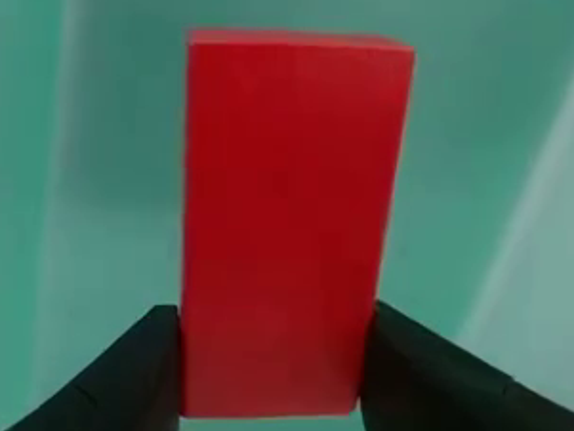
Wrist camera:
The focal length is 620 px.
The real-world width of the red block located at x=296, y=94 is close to 29 mm.
